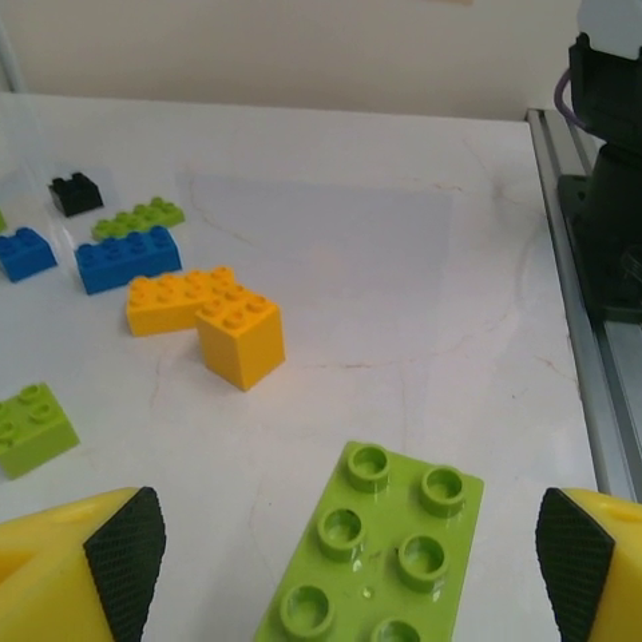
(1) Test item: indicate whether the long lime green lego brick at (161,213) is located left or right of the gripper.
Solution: Left.
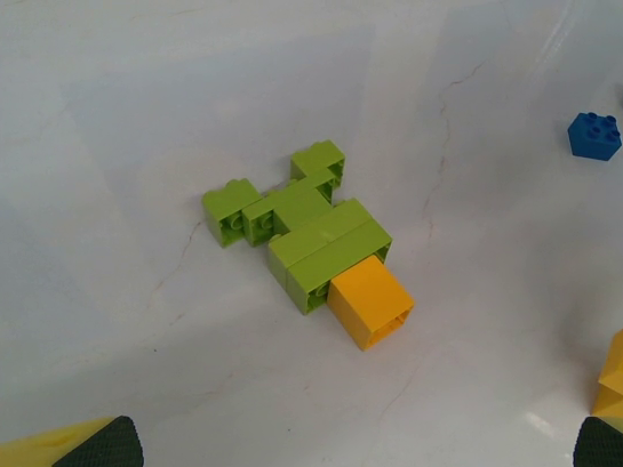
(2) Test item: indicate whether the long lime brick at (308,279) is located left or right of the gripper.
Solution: Left.
